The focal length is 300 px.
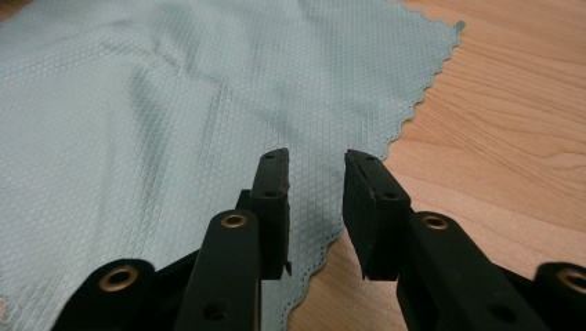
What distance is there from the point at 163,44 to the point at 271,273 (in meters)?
0.156

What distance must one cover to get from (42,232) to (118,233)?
0.032 meters

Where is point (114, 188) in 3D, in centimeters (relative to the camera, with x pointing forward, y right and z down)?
(13.0, -7.8, 1.0)

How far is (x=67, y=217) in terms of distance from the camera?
0.125 m

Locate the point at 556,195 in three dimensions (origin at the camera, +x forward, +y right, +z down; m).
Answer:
(0.125, 0.111, 0.013)

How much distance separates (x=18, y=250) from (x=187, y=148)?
0.076 meters

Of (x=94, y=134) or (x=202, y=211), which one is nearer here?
(x=202, y=211)

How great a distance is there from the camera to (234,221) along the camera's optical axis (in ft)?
0.234

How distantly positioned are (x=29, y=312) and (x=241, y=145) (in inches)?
3.92

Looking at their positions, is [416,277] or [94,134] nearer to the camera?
[416,277]

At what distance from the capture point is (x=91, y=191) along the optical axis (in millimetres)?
130

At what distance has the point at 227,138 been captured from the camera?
5.60 inches

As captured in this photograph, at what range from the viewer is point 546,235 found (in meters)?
0.117

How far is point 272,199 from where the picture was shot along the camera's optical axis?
0.239ft

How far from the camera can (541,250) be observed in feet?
0.375

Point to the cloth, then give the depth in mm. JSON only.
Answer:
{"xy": [172, 104], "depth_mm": 154}

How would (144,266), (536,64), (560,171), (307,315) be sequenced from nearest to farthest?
(144,266) → (307,315) → (560,171) → (536,64)

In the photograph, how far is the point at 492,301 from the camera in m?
0.048
